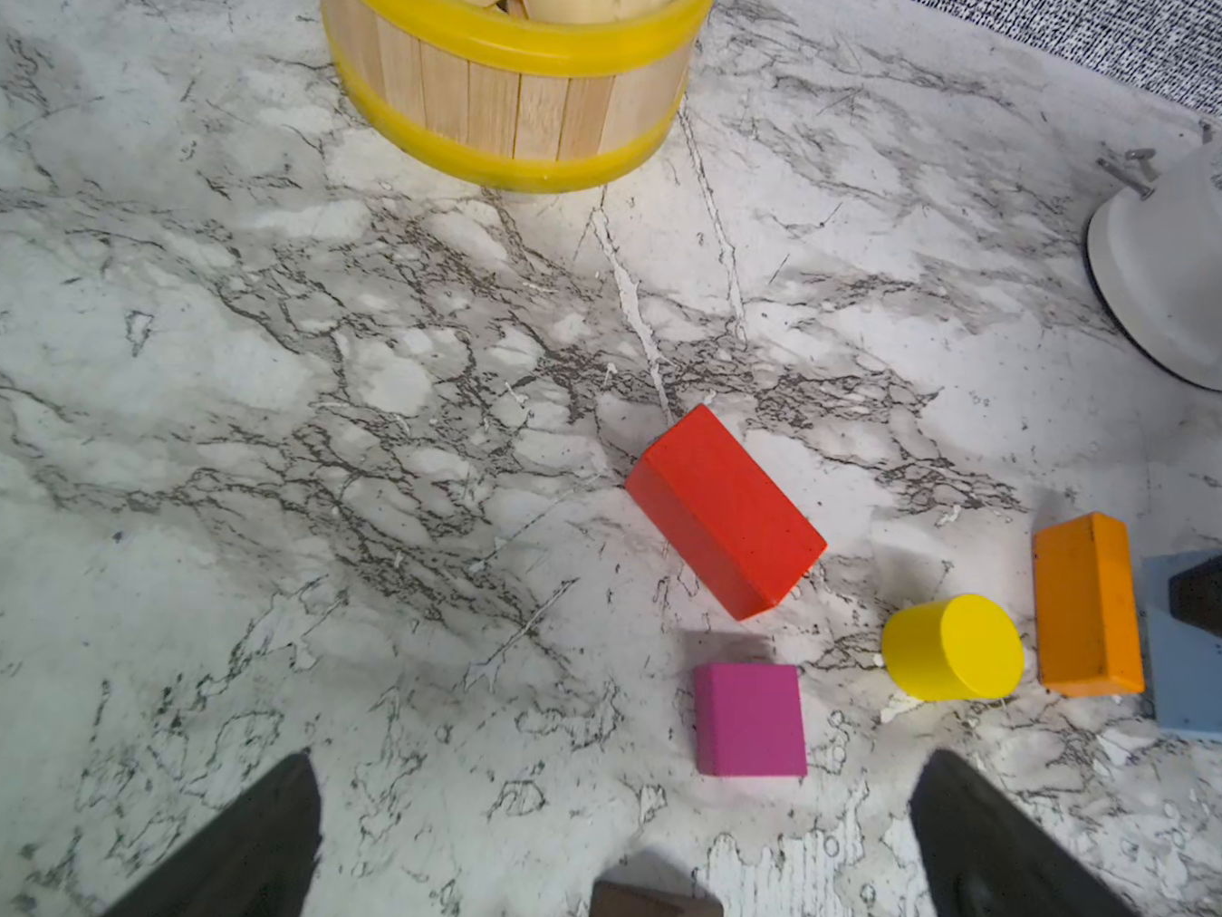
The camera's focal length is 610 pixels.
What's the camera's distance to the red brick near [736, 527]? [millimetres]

Its depth is about 191 millimetres.

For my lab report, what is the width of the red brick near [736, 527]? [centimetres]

3.7 centimetres, roughly.

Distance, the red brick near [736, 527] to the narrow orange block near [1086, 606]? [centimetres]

Roughly 13.5 centimetres in a straight line.

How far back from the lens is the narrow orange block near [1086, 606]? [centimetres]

About 21.6 centimetres.

